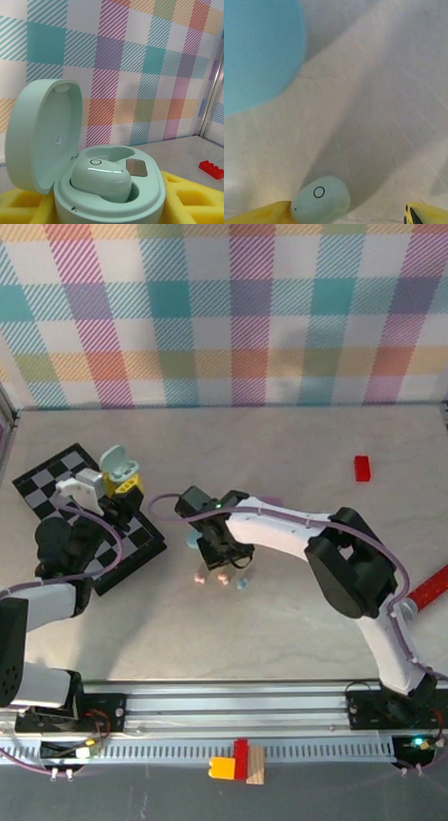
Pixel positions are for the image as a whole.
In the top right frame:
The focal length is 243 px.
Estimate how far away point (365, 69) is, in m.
0.084
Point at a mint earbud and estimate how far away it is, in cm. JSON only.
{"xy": [319, 202], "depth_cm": 8.3}
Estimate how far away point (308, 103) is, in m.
0.085
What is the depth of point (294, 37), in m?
0.058
